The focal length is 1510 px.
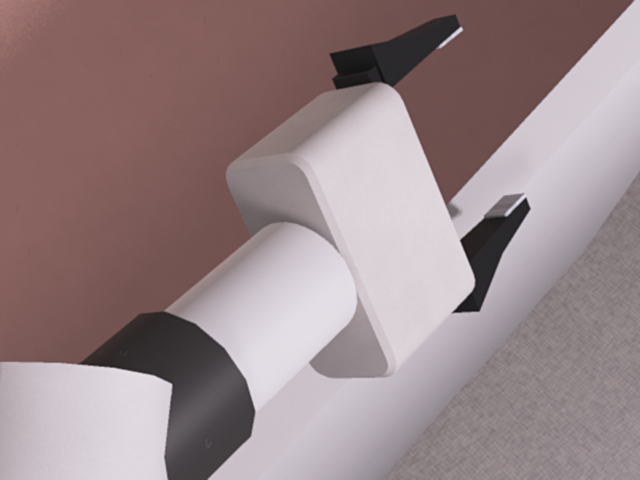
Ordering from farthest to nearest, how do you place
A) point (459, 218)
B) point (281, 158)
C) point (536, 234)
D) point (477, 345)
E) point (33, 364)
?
point (477, 345) → point (536, 234) → point (459, 218) → point (281, 158) → point (33, 364)

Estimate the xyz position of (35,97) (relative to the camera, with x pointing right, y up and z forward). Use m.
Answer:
(-0.193, 0.096, 1.020)

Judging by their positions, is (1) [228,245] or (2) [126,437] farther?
(1) [228,245]

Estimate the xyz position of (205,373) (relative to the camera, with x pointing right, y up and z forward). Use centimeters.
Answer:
(-3.6, -4.2, 47.5)

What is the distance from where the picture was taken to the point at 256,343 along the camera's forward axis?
496 mm

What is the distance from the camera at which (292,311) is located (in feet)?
1.674

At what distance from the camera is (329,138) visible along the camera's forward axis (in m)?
0.536

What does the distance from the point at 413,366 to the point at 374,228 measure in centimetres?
37.7

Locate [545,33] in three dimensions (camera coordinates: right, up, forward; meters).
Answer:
(0.154, 0.141, 1.030)

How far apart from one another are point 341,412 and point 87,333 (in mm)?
290

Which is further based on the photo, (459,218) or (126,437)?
(459,218)

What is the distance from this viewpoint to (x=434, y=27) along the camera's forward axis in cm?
60.8

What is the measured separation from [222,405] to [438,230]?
13.7 centimetres

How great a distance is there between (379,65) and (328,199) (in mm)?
71

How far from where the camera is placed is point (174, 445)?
45.9 cm

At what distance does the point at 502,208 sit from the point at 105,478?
10.50 inches

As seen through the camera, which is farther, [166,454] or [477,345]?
[477,345]

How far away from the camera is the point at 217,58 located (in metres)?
1.026

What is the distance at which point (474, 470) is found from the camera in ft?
5.904

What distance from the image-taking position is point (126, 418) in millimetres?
439

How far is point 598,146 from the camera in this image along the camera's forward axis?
86.1 centimetres

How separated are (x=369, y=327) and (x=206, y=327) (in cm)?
7.8

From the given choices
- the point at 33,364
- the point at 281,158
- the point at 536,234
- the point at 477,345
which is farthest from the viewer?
the point at 477,345
